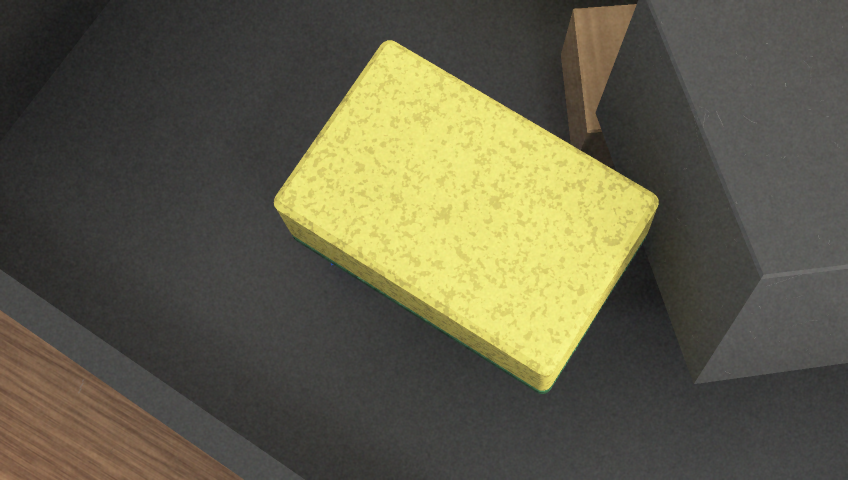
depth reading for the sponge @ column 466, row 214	38 cm
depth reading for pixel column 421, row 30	51 cm
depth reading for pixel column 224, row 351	48 cm
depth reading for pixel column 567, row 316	37 cm
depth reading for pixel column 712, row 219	37 cm
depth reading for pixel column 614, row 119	43 cm
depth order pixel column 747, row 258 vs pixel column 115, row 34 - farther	pixel column 115, row 34
